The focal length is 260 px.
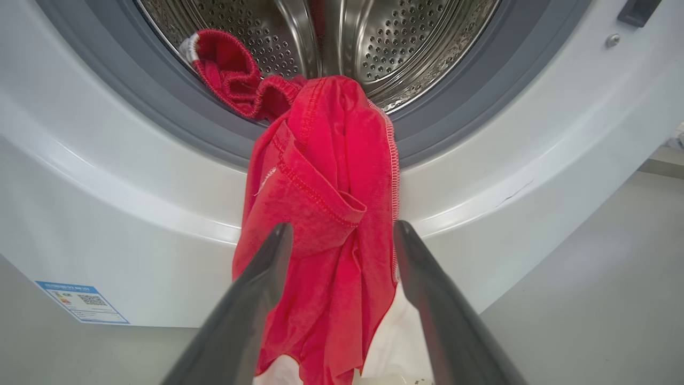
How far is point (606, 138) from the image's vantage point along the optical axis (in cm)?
18.9

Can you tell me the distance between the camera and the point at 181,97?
19.7 cm

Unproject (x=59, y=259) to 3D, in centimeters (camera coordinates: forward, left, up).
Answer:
(26.1, 30.5, -7.8)

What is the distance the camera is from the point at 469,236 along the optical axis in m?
0.261

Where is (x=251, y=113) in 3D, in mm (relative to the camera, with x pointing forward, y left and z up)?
(241, 84, 69)

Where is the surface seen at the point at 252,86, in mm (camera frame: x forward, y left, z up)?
(248, 86, 96)

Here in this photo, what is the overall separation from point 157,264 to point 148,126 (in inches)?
6.48

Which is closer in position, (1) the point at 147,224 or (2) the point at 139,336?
(1) the point at 147,224

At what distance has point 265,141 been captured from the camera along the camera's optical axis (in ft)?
0.639

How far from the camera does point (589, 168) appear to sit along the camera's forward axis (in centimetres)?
20.8

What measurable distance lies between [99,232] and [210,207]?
108mm

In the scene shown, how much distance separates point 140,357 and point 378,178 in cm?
44.3

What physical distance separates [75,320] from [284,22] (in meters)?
0.593

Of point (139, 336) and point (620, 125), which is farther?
point (139, 336)

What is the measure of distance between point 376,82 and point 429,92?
0.289 m

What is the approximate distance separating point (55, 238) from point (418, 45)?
57.3 centimetres

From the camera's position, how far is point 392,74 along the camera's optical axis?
0.491 meters

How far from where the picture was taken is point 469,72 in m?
0.196

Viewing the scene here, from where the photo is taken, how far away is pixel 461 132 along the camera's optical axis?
0.201 m

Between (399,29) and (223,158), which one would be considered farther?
(399,29)

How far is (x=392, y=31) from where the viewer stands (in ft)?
1.485
